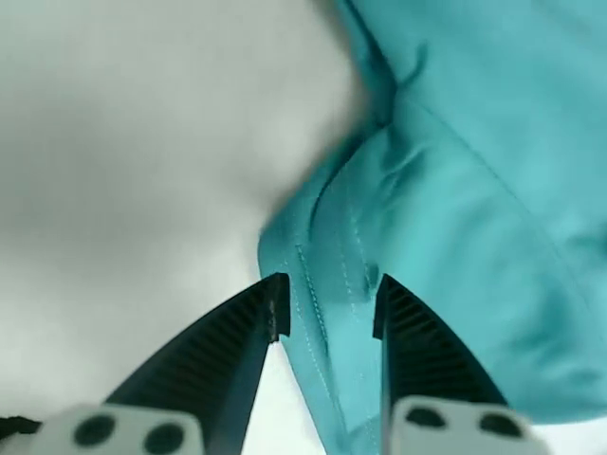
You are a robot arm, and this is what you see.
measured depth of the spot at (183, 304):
14.6cm
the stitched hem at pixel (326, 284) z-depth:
14.0cm
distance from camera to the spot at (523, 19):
11.8cm
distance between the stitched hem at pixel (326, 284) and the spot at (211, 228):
4.2cm
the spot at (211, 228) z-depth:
13.7cm
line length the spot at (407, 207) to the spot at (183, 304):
8.2cm
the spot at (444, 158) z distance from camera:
13.5cm
